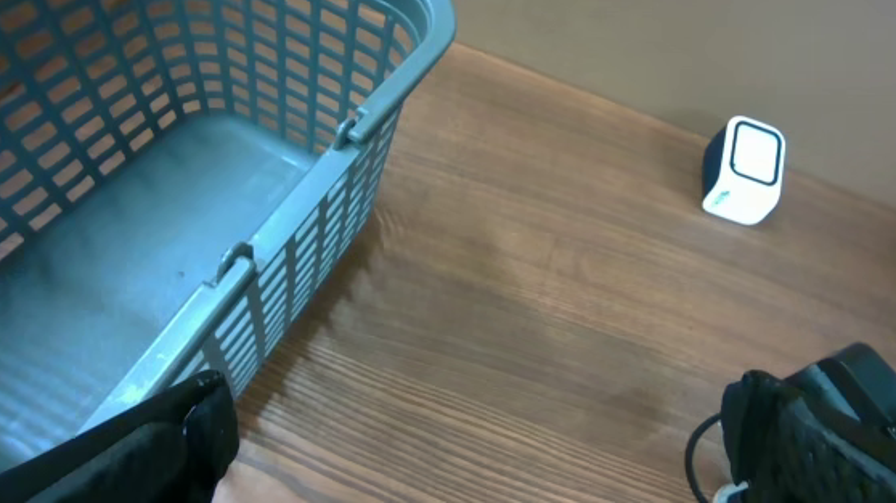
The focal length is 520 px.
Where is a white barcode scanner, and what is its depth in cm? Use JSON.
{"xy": [745, 155], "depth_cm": 70.1}
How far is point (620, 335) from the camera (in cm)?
58.8
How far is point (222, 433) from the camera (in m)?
0.09
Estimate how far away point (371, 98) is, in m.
0.31
